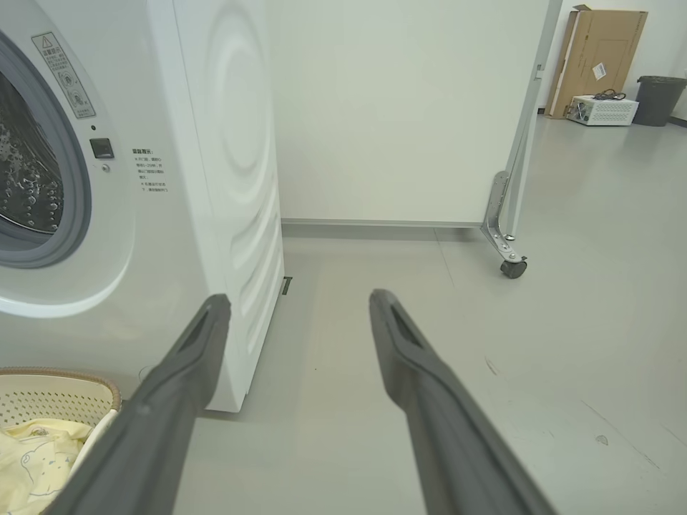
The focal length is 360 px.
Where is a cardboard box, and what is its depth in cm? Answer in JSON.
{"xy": [602, 31], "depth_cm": 226.5}
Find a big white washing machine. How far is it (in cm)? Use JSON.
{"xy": [59, 131], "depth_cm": 37.6}
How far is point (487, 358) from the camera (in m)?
0.714
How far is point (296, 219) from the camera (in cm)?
110.6
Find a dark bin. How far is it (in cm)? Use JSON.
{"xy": [660, 88], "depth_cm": 227.2}
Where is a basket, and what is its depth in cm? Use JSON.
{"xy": [11, 395], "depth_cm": 56.7}
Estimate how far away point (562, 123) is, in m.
2.424
